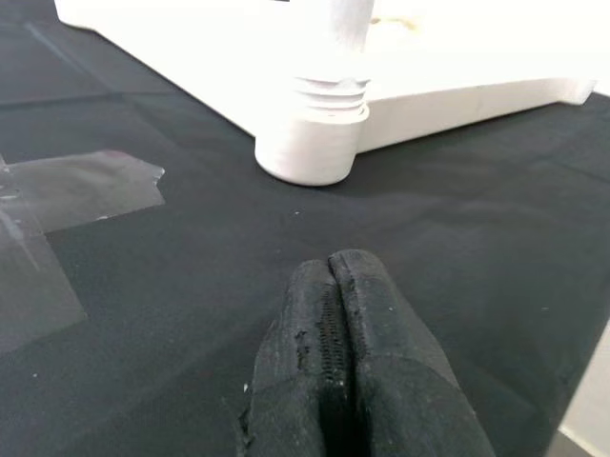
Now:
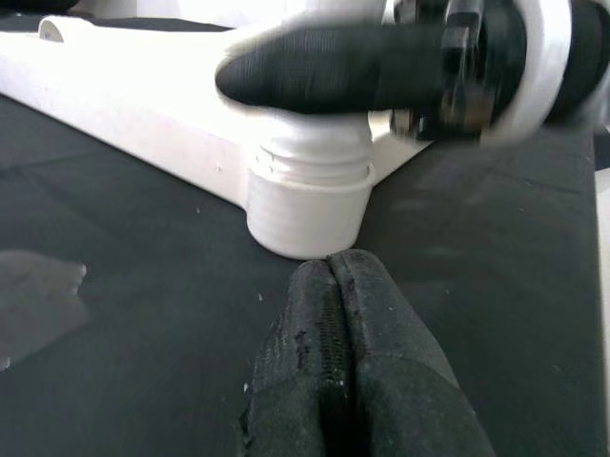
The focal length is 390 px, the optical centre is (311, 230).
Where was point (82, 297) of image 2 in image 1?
[160, 188]
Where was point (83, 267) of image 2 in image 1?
[162, 169]
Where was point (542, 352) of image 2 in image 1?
[543, 302]
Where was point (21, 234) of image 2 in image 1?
[120, 140]
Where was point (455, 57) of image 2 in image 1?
moved
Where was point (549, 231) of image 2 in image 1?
[588, 216]
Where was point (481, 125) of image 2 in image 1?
moved
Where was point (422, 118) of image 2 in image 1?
moved
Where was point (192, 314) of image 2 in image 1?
[241, 216]
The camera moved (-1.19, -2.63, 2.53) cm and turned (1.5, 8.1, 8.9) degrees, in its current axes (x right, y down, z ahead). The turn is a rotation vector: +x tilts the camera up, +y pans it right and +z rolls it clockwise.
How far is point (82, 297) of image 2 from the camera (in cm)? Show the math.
Same point in image 1: (160, 188)
Lens distortion: small
Without the rotation = (160, 188) rotated by (-1.5, -8.1, -8.9) degrees = (89, 226)
Disparity in y = 226 - 297 = -71 px
Pixels from centre = 226 - 230 = -4 px
Depth = (focal length * move down - pixels from centre * move ahead) / disparity = (390 * (-2.63) - (-4) * 2.53) / (-71) = (-1025.7 - (-10.12)) / (-71) = -1015.58 / (-71) = 14.3 cm
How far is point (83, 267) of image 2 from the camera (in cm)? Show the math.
Same point in image 1: (162, 169)
Lens distortion: small
Without the rotation = (162, 169) rotated by (-1.5, -8.1, -8.9) degrees = (88, 205)
Disparity in y = 205 - 267 = -62 px
Pixels from centre = 205 - 230 = -25 px
Depth = (focal length * move down - pixels from centre * move ahead) / disparity = (390 * (-2.63) - (-25) * 2.53) / (-62) = (-1025.7 - (-63.25)) / (-62) = -962.45 / (-62) = 15.5 cm
